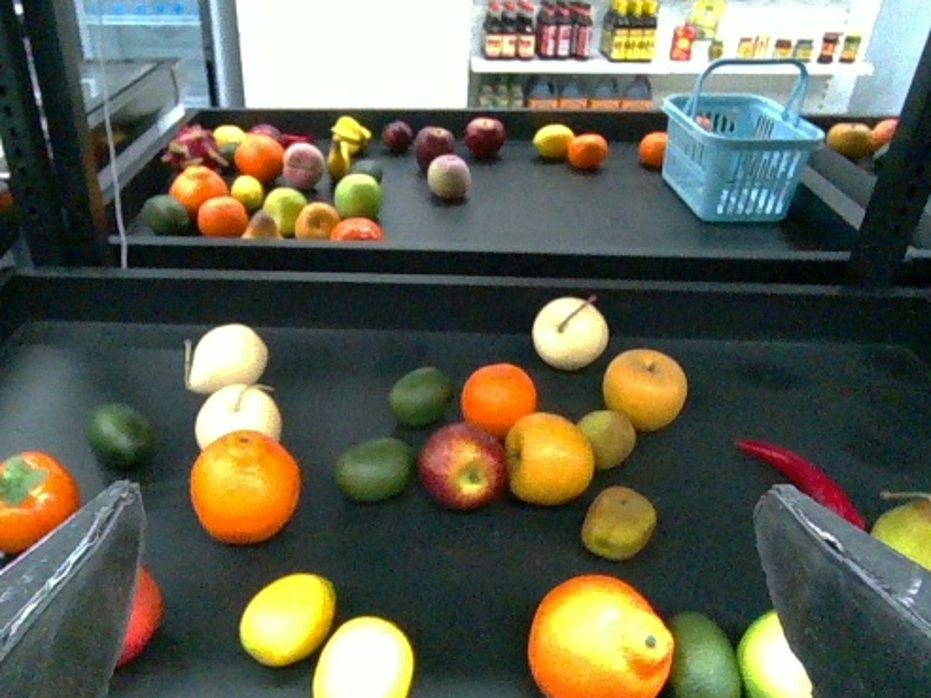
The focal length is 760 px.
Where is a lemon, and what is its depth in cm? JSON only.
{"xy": [366, 681], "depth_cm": 51.1}
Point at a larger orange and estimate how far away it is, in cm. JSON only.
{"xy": [600, 647], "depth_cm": 50.2}
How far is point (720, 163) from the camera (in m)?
1.30
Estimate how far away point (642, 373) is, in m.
0.81
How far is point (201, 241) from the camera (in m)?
1.14
